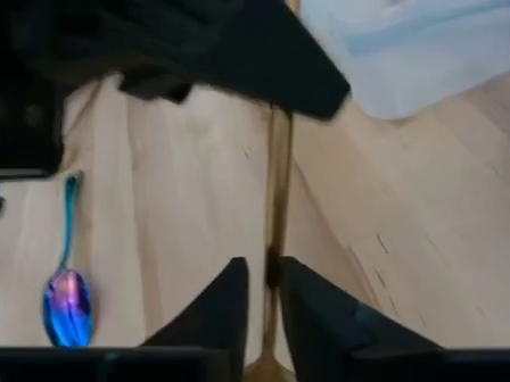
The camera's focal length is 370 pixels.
Which direction and how far sideways to align the fingertips with the spoon at pixel (x=67, y=293) in cm? Number only. Positive means right. -13.4
Compute the distance along the gripper's forward axis from the finger tips to the spoon at pixel (x=67, y=293). (Unit: cm) Number only. 13.7
